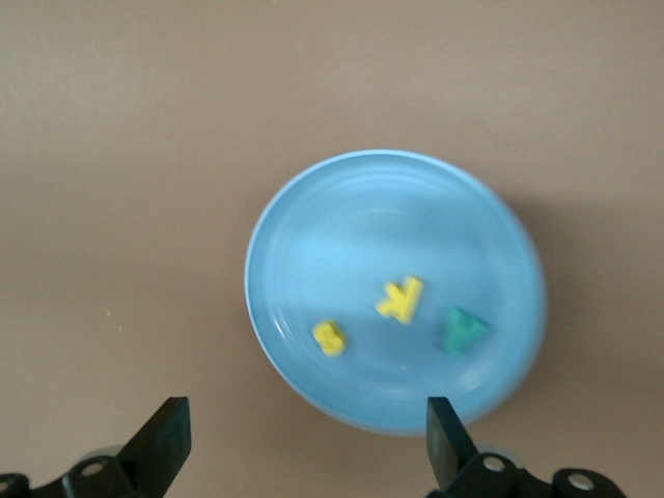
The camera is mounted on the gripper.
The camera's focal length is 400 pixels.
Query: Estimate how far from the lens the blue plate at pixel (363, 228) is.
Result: 28 cm
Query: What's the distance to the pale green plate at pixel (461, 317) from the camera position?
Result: There isn't a pale green plate in this view.
